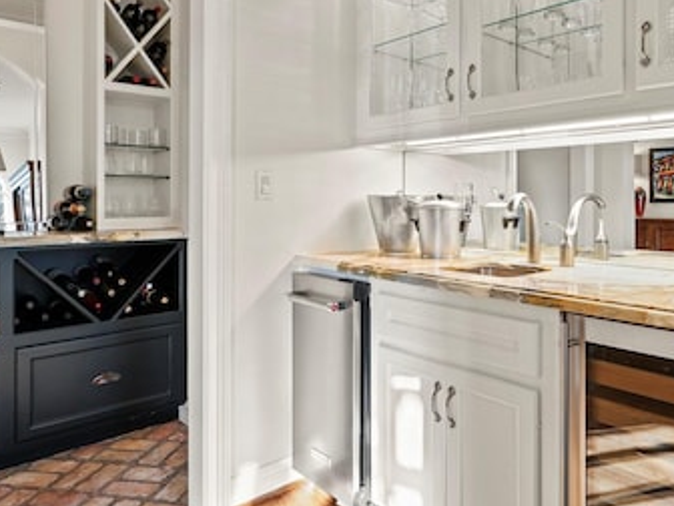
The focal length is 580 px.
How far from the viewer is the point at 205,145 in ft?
6.93

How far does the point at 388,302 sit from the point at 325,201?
0.70m

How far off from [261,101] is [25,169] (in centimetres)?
157

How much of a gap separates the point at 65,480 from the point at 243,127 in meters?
1.60

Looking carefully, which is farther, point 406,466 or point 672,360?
point 406,466

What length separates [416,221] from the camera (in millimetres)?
2242

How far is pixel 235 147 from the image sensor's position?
2179 mm

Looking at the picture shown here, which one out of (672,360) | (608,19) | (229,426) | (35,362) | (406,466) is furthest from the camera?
(35,362)

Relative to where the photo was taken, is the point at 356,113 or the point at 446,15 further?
the point at 356,113

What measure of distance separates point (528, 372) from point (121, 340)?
212 cm

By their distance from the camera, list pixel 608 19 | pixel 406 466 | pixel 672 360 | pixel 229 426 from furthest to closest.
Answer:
1. pixel 229 426
2. pixel 406 466
3. pixel 608 19
4. pixel 672 360

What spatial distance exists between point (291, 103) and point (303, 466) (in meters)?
1.40

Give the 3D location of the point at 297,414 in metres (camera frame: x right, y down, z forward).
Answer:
(-0.14, 0.61, 2.35)

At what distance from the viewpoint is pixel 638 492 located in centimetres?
129

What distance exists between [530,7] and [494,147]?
2.19ft

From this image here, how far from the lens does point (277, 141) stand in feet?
7.53

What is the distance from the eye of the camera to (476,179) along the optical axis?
276 centimetres

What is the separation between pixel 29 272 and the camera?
2832 mm

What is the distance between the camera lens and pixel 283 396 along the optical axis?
2392mm

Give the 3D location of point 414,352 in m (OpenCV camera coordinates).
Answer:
(0.24, 0.30, 1.81)

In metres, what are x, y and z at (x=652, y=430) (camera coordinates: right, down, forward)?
(0.69, 0.38, 1.25)

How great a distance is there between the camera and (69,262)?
3.06m

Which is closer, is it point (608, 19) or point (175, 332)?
point (608, 19)
